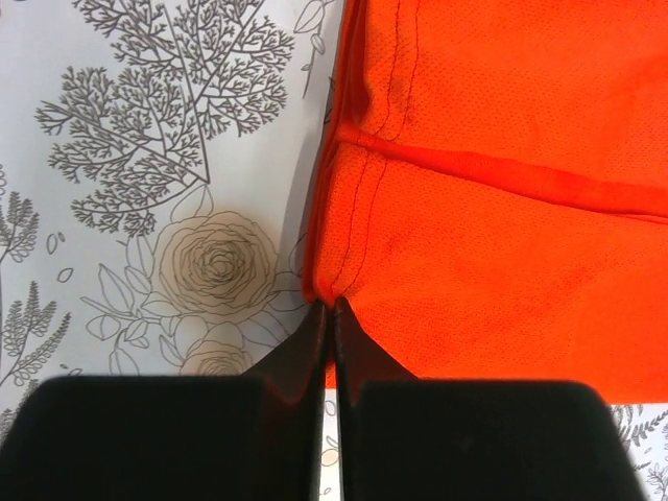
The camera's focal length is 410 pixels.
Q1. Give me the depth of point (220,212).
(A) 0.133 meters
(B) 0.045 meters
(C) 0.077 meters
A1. A

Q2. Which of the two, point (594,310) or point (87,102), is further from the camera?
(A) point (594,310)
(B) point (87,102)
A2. A

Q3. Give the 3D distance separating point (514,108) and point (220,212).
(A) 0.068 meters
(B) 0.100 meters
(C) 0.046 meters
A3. B

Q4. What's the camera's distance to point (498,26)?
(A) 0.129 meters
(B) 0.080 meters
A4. A

